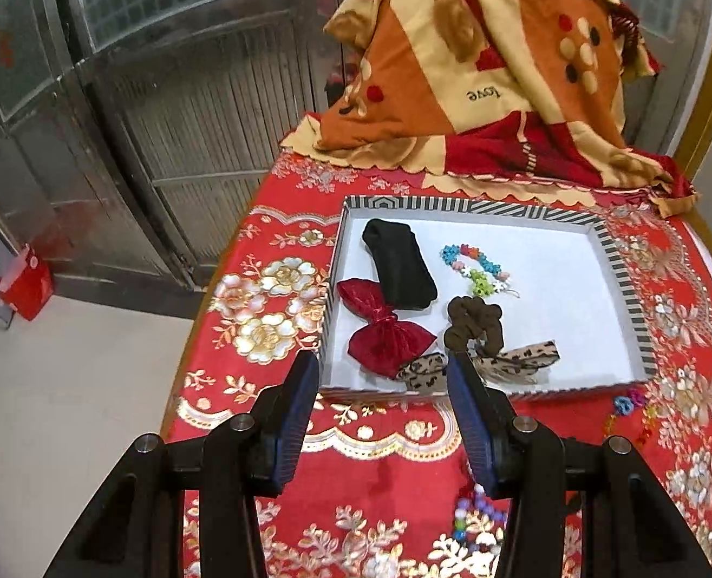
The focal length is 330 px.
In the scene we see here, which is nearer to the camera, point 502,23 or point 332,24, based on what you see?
point 502,23

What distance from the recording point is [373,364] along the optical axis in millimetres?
260

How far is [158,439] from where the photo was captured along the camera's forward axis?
72 millimetres

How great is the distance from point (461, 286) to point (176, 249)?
1.222 metres

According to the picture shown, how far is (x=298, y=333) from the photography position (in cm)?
32.5

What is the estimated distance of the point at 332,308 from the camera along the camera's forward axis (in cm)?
31.4

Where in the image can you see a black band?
[399, 264]

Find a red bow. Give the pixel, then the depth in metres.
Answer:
[383,332], 0.290 metres

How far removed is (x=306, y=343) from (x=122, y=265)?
1.436 meters

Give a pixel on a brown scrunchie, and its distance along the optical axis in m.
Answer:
[475, 326], 0.281 m

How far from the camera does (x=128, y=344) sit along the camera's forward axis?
1283 mm

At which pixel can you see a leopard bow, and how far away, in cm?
[494,364], 26.5 cm

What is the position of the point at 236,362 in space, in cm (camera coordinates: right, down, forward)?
(-11.9, 7.2, 31.0)

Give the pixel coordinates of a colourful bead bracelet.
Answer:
(475, 267)

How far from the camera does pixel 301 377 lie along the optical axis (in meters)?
0.105

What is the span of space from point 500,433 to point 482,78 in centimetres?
55.8

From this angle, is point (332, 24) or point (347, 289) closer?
point (347, 289)

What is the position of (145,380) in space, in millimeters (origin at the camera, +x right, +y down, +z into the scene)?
(-903, 391, 1185)

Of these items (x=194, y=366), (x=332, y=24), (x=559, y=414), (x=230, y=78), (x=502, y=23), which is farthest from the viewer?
(x=230, y=78)

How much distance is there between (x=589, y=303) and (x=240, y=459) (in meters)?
0.379

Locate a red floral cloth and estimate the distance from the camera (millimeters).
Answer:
(256, 307), 344 millimeters

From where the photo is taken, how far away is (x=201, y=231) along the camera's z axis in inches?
44.42

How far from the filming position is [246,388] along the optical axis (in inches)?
11.59
